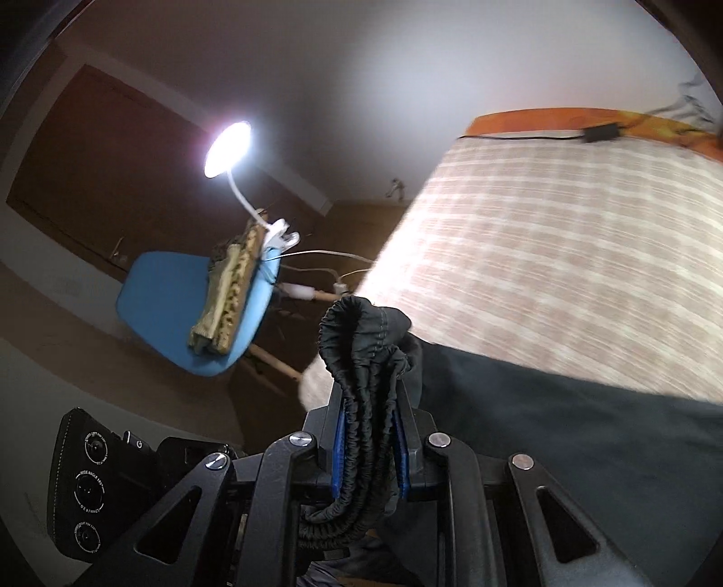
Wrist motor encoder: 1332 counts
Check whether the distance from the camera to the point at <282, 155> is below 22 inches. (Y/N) N
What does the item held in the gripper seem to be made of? It seems to be made of dark fabric.
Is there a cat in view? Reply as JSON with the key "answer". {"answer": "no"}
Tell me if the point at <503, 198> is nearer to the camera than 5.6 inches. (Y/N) N
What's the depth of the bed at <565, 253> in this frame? 8.7 inches
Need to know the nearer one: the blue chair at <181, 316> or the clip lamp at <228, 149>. the clip lamp
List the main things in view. bed, blue chair, lit lamp, dark garment, gripper, cables
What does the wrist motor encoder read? The wrist motor encoder reads 1332 counts.
